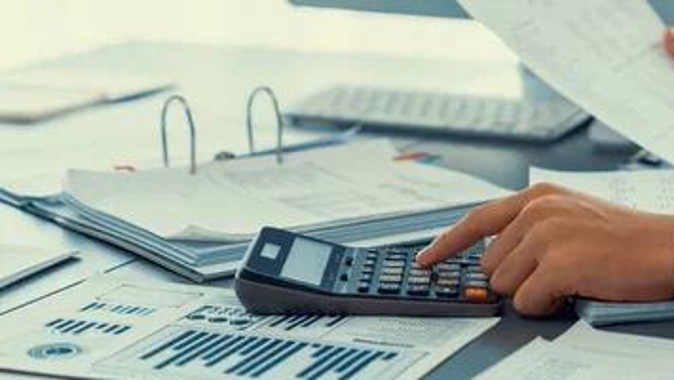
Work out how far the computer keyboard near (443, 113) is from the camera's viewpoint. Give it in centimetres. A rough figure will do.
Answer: 218 centimetres or so.
